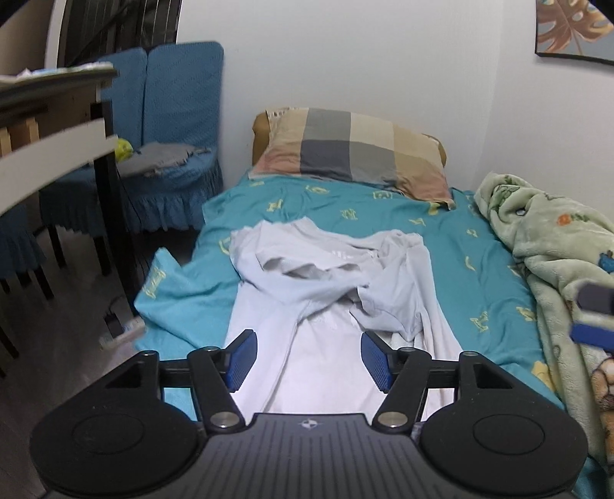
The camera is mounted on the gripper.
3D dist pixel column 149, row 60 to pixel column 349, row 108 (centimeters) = 96.4
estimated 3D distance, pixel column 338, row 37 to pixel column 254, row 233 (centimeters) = 109.9
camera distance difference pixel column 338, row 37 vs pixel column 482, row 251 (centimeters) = 28.6
